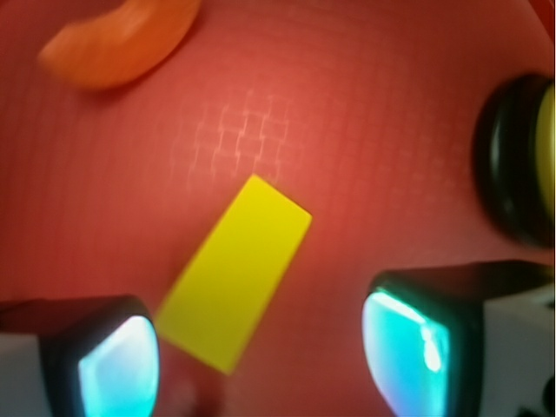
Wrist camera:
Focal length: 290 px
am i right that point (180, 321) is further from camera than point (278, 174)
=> no
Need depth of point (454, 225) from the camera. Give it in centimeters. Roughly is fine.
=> approximately 13 centimeters
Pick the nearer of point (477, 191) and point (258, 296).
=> point (258, 296)
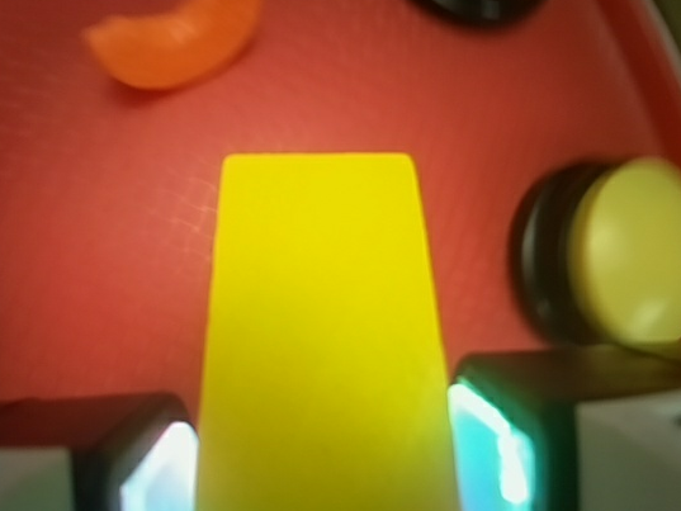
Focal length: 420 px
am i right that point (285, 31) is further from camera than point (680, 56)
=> no
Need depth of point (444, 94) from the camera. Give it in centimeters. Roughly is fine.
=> approximately 18 centimeters
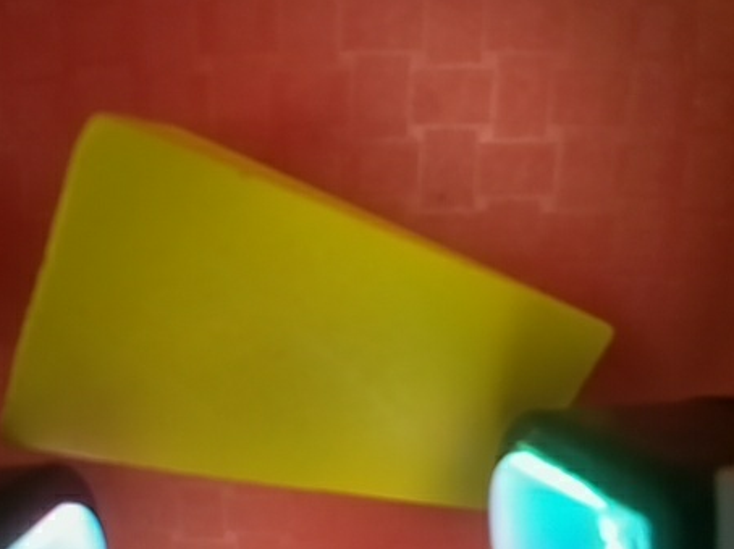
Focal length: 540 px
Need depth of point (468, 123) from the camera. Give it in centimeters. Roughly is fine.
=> approximately 8 centimeters
